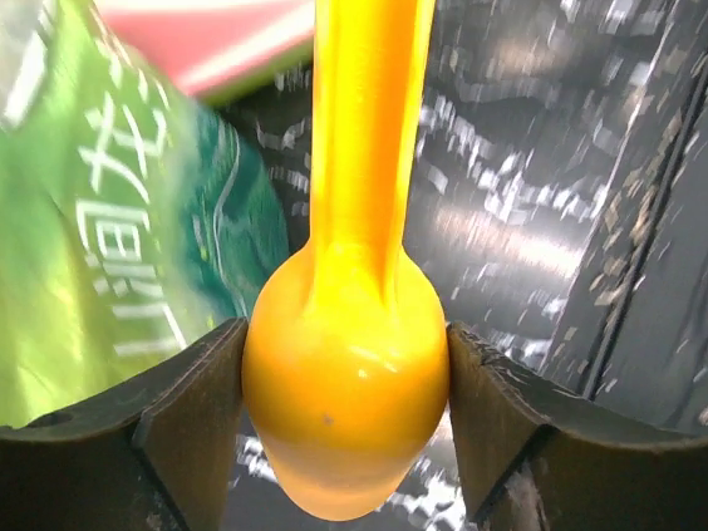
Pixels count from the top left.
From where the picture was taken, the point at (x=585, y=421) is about 7.8 cm away.
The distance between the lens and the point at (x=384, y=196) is 10.2 cm.
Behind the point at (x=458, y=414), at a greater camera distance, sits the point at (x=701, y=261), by 24.1 cm.
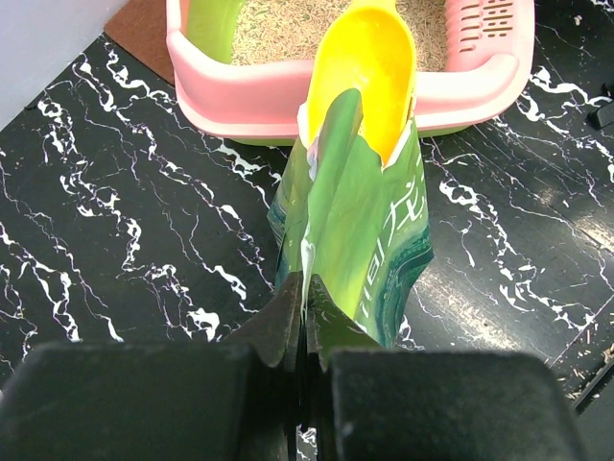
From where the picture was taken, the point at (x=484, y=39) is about 34.9 cm away.
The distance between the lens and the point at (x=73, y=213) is 48.0 cm.
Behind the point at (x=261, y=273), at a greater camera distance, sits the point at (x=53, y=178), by 6.7 cm.
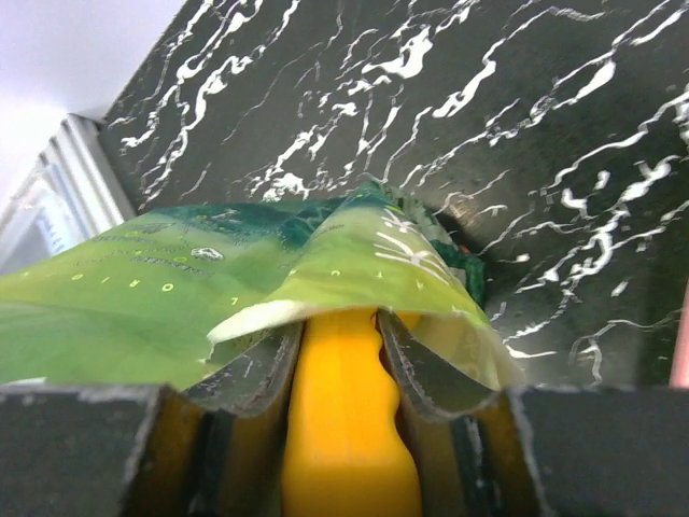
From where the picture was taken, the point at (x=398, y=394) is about 8.9 cm away.
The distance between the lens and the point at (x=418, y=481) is 7.0 cm.
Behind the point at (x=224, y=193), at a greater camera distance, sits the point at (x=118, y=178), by 7.4 cm.
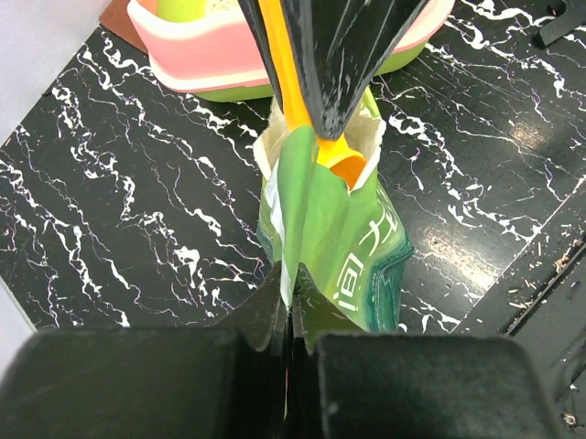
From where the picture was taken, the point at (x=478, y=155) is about 39.2 cm away.
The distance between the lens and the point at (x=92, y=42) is 58.9 cm.
